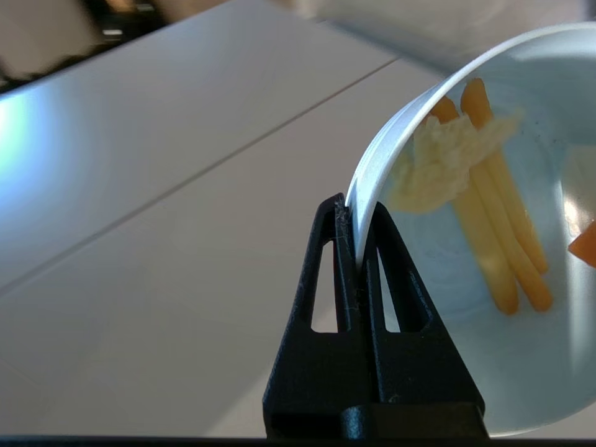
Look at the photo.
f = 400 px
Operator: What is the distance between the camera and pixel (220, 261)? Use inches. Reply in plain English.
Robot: Close to 14.1 in.
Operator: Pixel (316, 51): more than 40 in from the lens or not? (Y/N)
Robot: N.
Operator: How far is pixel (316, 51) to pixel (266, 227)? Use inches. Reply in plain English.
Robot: Looks like 13.6 in.
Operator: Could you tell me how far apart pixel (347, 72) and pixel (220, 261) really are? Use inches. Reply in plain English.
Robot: roughly 13.2 in
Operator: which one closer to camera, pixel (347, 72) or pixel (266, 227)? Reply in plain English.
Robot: Looks like pixel (266, 227).
